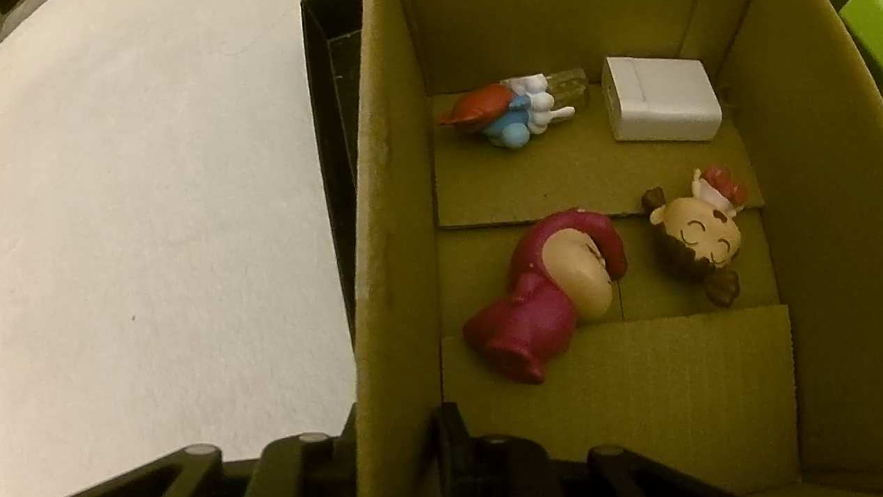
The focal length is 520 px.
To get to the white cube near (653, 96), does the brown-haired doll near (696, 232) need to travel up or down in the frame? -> up
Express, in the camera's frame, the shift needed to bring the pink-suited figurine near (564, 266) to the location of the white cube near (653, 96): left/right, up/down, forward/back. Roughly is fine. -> 5 cm right, 7 cm up, 2 cm forward
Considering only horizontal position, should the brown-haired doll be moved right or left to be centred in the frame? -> left
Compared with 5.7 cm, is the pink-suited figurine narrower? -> yes
